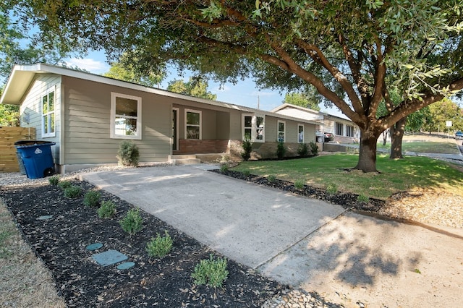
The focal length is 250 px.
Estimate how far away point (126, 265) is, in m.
2.668
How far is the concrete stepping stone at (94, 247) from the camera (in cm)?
308.0
